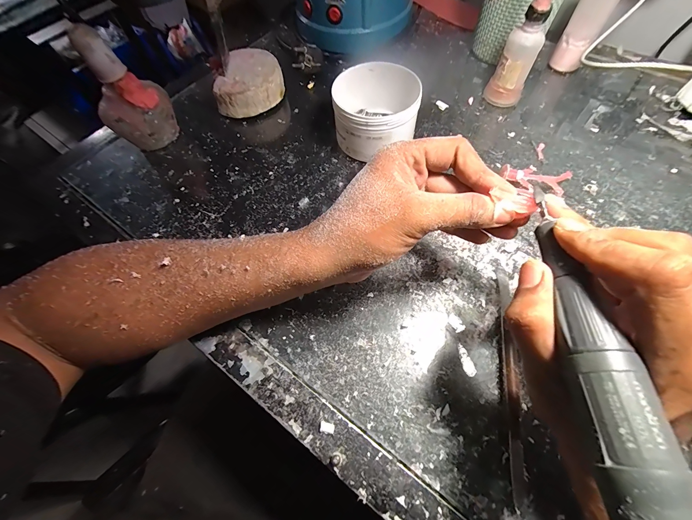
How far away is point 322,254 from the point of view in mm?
193

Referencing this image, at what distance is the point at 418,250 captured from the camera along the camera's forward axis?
0.283 meters

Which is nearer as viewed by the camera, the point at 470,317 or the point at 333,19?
the point at 470,317

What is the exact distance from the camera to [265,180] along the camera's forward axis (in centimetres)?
33.5

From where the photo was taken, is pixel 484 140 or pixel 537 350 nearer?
pixel 537 350

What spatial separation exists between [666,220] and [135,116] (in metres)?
0.553

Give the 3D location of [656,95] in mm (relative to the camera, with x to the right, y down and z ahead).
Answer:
(383, -203, 366)

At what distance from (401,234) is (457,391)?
136 mm

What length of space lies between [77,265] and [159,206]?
13.2cm

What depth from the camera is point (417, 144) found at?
0.633 feet

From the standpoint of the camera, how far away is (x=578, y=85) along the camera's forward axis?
386 mm

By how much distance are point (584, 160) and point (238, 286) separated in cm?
38.1

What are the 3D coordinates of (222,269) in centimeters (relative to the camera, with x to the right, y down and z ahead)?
(-8.4, 0.6, 20.1)

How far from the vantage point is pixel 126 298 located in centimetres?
20.4

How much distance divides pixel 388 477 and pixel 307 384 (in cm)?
8.5

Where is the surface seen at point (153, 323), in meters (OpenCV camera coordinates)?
(-0.136, 0.045, 0.209)

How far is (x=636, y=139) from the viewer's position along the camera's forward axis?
0.338 meters

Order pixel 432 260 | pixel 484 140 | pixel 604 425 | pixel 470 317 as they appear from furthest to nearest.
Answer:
1. pixel 484 140
2. pixel 432 260
3. pixel 470 317
4. pixel 604 425

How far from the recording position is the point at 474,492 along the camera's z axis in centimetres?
19.9

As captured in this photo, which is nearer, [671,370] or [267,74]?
[671,370]

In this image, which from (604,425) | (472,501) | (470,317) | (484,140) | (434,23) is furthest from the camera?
(434,23)

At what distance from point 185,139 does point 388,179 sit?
1.045 ft

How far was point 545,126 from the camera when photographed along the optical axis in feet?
1.150
